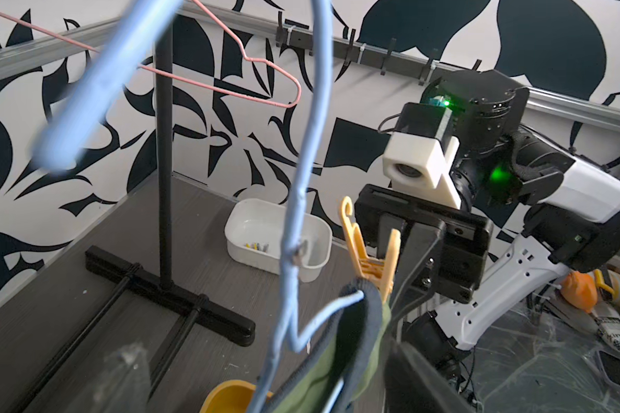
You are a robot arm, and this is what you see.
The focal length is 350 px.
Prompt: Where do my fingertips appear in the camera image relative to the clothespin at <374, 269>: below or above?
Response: below

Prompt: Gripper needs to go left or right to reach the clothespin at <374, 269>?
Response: right

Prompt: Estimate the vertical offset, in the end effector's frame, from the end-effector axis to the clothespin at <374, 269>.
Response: 0.058 m down

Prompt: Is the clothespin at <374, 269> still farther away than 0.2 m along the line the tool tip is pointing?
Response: no

